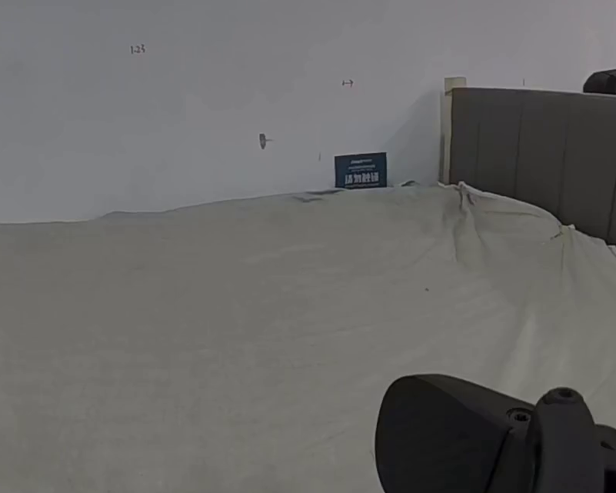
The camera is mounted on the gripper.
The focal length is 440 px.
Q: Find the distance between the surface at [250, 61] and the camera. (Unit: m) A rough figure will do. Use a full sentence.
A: The range from the camera to the surface at [250, 61] is 1.14m.
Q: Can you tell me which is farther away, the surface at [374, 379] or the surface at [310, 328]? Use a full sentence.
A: Of the pair the surface at [374, 379] and the surface at [310, 328], the one farther out is the surface at [310, 328].
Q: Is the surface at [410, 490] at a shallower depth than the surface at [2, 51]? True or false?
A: True
